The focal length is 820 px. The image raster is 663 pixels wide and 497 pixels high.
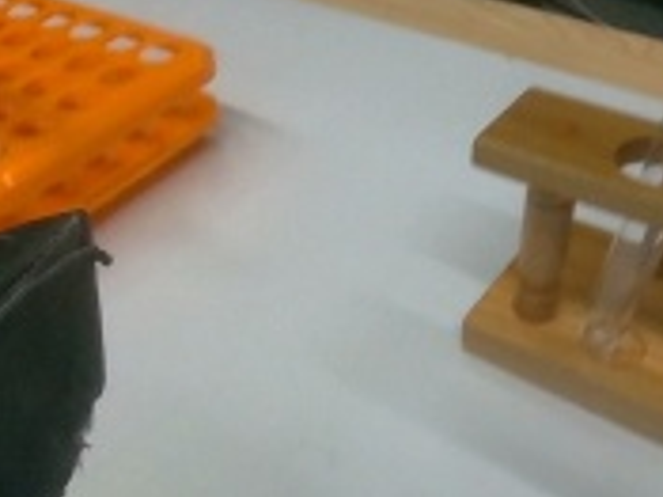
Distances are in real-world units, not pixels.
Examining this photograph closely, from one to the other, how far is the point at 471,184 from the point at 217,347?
12.9 cm

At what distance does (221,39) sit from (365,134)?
13.0 cm

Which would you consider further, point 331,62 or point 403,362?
point 331,62

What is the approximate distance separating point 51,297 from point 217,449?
0.184m

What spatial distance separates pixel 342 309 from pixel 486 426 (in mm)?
69

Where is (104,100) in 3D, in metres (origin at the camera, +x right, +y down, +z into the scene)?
(-0.088, -0.058, 0.322)

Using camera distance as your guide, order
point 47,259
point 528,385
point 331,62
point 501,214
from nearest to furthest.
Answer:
point 47,259
point 528,385
point 501,214
point 331,62

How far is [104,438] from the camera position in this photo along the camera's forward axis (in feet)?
0.857

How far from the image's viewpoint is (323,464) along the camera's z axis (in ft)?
0.812

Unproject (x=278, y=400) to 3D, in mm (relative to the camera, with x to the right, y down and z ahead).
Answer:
(-16, 48, 267)

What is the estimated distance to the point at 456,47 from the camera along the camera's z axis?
0.436m

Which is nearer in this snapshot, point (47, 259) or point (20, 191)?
point (47, 259)

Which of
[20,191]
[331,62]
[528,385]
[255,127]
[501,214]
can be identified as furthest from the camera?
[331,62]

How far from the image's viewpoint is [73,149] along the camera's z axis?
0.306 meters

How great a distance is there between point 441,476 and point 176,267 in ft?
0.440

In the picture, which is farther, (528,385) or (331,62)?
(331,62)

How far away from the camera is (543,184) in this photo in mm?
213

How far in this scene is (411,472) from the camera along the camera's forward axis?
0.243 m

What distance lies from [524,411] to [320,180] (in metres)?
0.143

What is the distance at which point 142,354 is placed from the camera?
0.938 ft

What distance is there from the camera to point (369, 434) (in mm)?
254

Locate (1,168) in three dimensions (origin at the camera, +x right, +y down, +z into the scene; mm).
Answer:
(-114, -28, 291)

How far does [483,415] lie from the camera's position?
25.6cm
